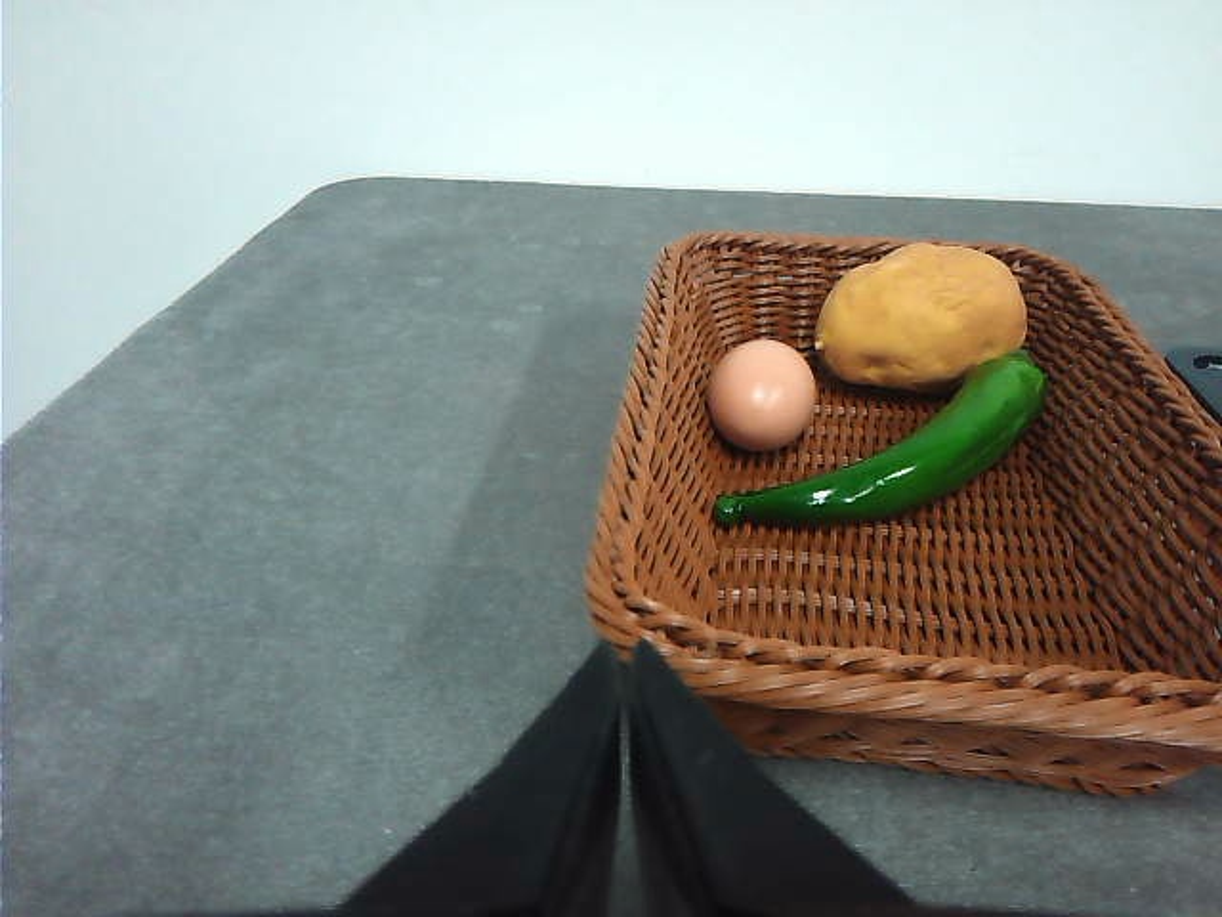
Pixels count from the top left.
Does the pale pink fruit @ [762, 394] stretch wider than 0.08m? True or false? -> false
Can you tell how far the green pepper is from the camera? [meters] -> 0.312m
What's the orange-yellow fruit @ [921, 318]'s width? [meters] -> 0.086m
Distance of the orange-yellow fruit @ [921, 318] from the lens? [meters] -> 0.364m
